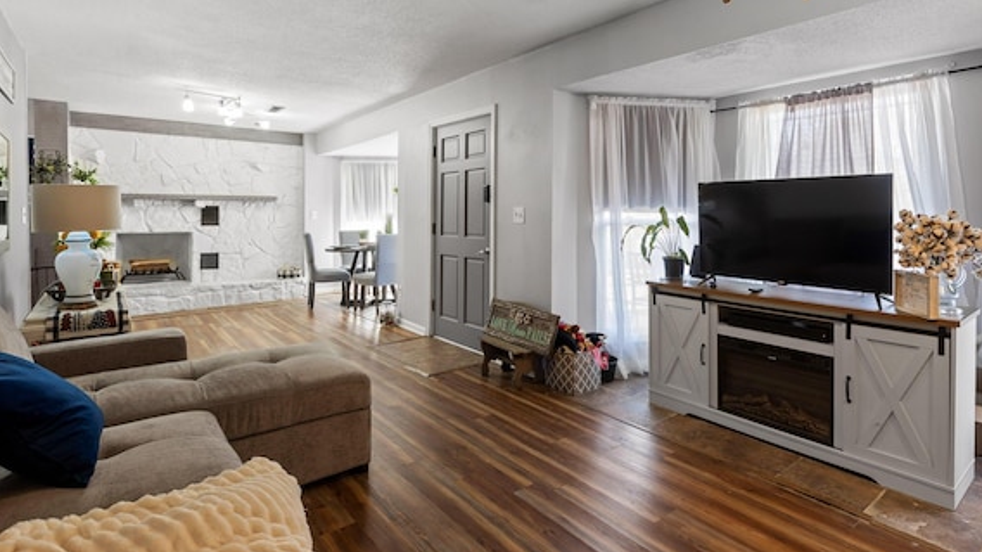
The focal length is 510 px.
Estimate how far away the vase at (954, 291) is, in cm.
236.9
